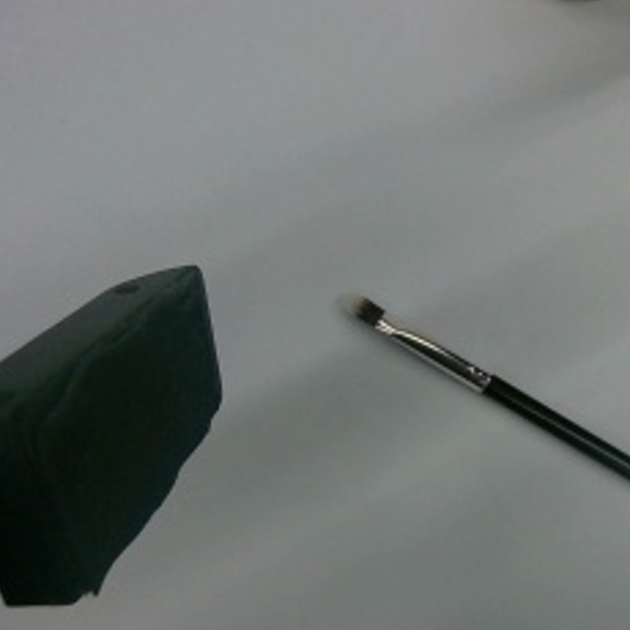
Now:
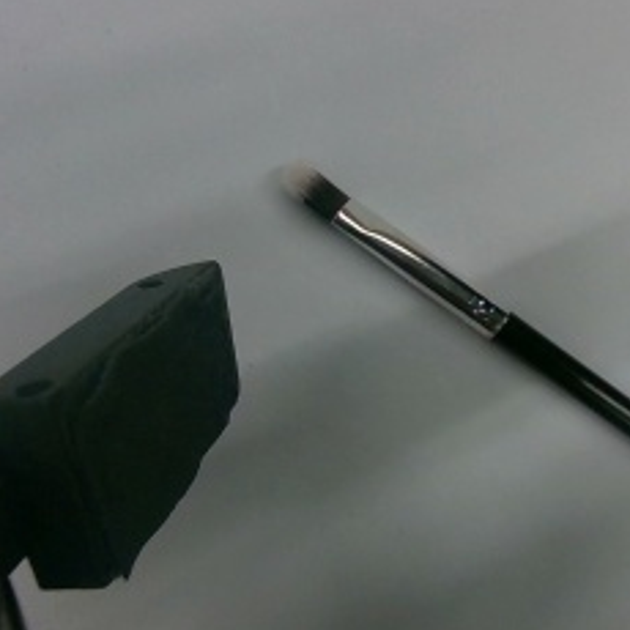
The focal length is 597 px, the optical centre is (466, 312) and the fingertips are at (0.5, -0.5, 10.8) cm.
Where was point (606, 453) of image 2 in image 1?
[564, 467]
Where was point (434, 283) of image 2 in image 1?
[442, 359]
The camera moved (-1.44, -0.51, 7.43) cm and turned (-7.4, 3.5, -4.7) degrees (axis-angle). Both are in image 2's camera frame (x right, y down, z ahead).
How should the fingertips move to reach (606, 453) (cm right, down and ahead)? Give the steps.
Same point in image 1: (564, 467)
Lens distortion: small
With the camera's turn undone = (564, 467) rotated by (7.4, -3.5, 4.7) degrees = (515, 392)
Parallax in x = 515 − 606 = -91 px
Pixels from centre = 515 − 466 = 49 px
Depth = (focal length × move right − pixels from centre × move ahead) / parallax = (597 × (-1.44) − 49 × 7.43) / (-91) = (-859.68 − 364.07) / (-91) = -1223.75 / (-91) = 13.4 cm
Right of the camera = (x − centre x) × depth / focal length = (606 − 466) × 13.4 / 597 = 3.1 cm
Down from the camera = (y − centre y) × depth / focal length = (453 − 312) × 13.4 / 597 = 3.2 cm
From the fingertips = (right, down, depth) − fingertips = (3.1, 3.2, 13.4) − (0.5, -0.5, 10.8) = (2.6, 3.7, 2.6) cm
Is that point where the fingertips would close? no
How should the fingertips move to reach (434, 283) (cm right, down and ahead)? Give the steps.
Same point in image 1: (442, 359)
Lens distortion: small
With the camera's turn undone = (442, 359) rotated by (7.4, -3.5, 4.7) degrees = (405, 278)
Parallax in x = 405 − 434 = -29 px
Pixels from centre = 405 − 466 = -61 px
Depth = (focal length × move right − pixels from centre × move ahead) / parallax = (597 × (-1.44) − (-61) × 7.43) / (-29) = (-859.68 − (-453.23)) / (-29) = -406.45 / (-29) = 14.0 cm
Right of the camera = (x − centre x) × depth / focal length = (434 − 466) × 14.0 / 597 = -0.8 cm
Down from the camera = (y − centre y) × depth / focal length = (283 − 312) × 14.0 / 597 = -0.7 cm
From the fingertips = (right, down, depth) − fingertips = (-0.8, -0.7, 14.0) − (0.5, -0.5, 10.8) = (-1.3, -0.2, 3.2) cm
Is that point where the fingertips would close? no
